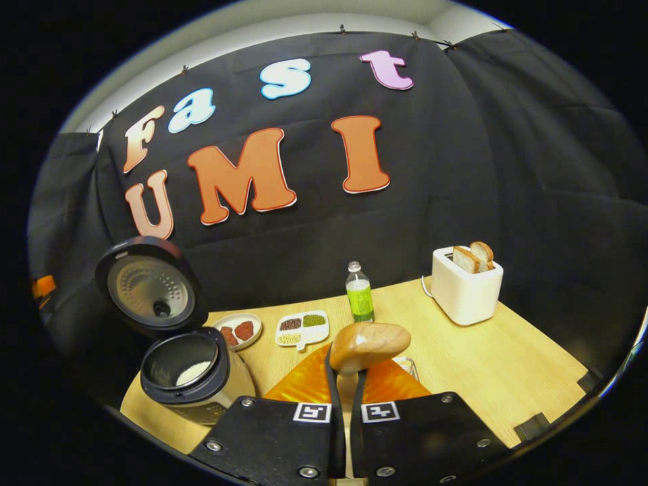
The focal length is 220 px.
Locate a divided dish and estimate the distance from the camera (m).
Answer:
(302, 329), 0.572 m

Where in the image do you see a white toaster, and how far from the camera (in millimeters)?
(466, 291), 386 millimeters

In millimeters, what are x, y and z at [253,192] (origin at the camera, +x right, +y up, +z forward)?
(-240, 192, 681)

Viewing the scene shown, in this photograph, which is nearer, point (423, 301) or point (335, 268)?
point (423, 301)

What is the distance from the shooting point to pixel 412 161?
63.5 cm

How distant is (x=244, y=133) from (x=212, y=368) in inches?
29.74

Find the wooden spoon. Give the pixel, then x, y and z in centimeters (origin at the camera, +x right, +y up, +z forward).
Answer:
(368, 345), at (1.9, -5.2, 8.3)

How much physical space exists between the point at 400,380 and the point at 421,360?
0.378 m

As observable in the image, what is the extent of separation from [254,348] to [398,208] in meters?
0.675

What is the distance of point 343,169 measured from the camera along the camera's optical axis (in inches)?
25.90

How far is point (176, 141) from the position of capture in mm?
627

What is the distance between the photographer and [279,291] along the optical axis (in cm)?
79.8

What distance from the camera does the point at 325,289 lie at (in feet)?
2.582

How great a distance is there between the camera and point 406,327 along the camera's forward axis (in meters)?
0.492

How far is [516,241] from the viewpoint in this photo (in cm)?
58.0

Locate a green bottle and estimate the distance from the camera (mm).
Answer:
(359,301), 500 mm

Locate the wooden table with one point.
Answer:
[504, 364]

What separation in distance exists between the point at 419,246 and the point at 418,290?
181mm

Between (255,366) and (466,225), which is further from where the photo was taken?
(466,225)

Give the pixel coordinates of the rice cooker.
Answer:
[196, 377]

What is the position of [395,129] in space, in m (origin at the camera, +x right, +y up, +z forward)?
(0.235, 0.442, 0.607)

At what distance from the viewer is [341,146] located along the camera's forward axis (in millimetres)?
636
